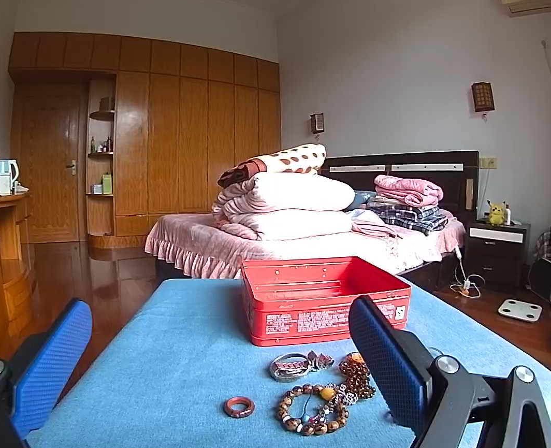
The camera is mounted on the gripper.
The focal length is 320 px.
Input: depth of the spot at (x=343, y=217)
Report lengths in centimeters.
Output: 173.9
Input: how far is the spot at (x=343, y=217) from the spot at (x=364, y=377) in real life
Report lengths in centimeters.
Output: 146.4
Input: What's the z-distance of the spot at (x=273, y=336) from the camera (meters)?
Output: 0.411
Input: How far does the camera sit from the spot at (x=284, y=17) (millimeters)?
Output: 4057
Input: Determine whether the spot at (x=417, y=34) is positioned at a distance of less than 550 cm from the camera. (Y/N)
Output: Y
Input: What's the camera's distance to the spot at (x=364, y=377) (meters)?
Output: 0.315
